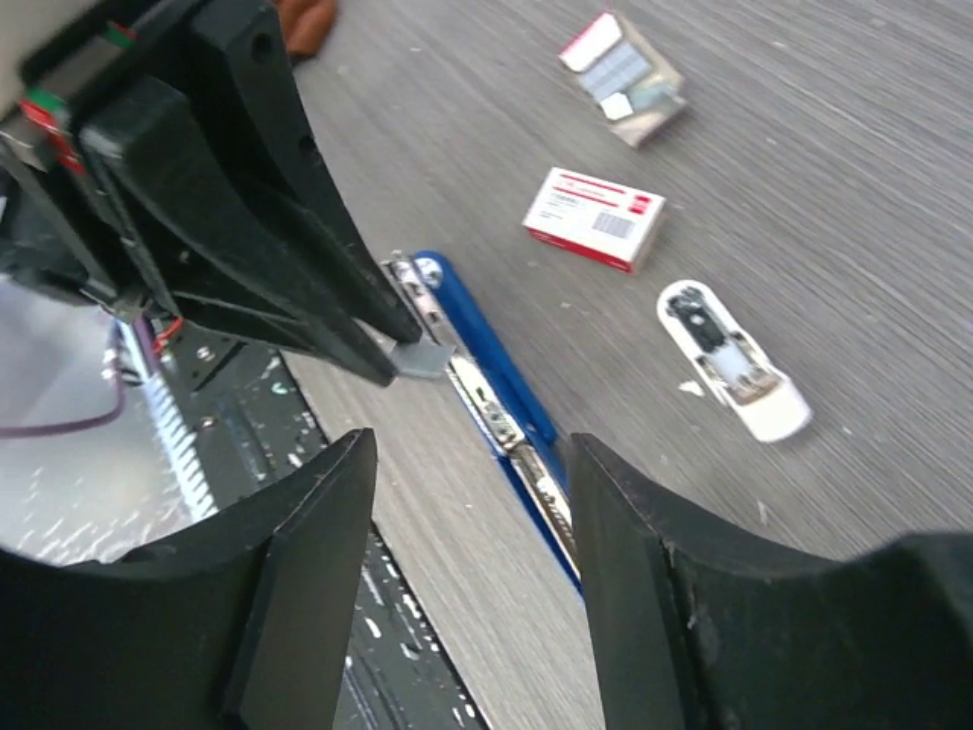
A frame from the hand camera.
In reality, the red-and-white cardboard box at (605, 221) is 4 centimeters wide.
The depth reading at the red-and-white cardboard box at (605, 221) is 31 centimeters.
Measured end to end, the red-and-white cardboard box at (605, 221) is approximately 7 centimeters.
